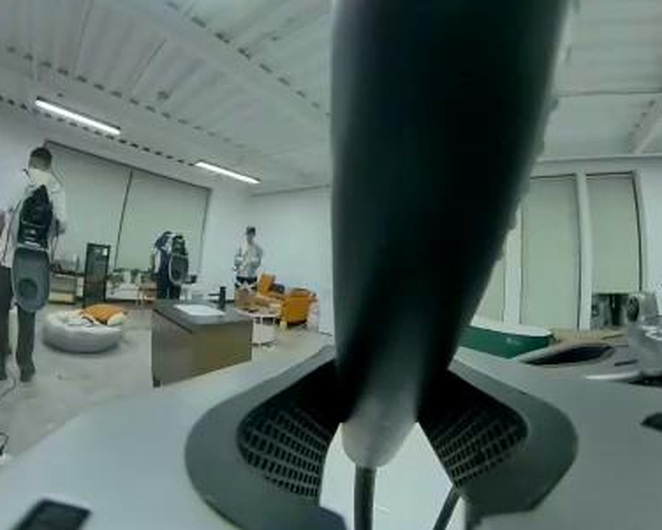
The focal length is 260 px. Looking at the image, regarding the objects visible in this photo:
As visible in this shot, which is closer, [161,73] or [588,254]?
[161,73]

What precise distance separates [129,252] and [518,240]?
6.322 m

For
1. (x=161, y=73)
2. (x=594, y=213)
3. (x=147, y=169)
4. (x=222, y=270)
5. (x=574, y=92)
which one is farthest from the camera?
(x=222, y=270)

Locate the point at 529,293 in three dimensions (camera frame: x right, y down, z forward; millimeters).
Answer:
(2591, 469, 2984)

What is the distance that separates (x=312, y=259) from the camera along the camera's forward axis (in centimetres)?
496.4

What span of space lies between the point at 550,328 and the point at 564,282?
639 mm

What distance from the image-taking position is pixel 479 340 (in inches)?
110.07

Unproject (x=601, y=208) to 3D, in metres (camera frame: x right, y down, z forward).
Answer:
(3.544, -0.606, 2.395)

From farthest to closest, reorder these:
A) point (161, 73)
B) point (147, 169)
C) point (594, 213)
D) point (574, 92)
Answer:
1. point (147, 169)
2. point (594, 213)
3. point (161, 73)
4. point (574, 92)

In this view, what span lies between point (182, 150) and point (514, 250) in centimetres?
548.8

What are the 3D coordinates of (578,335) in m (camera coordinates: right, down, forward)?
(2.604, 0.894, 2.163)

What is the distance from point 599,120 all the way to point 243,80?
3894 mm

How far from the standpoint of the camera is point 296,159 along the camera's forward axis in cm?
425.5

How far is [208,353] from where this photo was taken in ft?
5.702

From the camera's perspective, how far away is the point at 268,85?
2.142m

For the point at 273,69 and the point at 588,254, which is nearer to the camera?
the point at 273,69

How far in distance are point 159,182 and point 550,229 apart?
660.3 cm

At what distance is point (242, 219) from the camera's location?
577.9 cm

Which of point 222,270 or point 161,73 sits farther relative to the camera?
point 222,270

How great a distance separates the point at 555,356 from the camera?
0.175 meters

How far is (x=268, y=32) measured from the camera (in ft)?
5.277

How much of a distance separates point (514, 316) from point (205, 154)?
17.347 feet

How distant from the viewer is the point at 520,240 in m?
2.998
